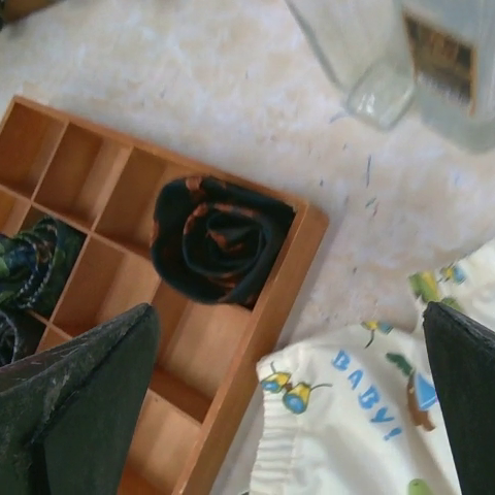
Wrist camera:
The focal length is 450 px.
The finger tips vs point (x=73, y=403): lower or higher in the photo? Higher.
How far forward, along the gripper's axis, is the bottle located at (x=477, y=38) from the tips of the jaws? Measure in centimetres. 11.9 cm.
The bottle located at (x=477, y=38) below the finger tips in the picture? No.
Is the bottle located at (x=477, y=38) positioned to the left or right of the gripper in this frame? Right.
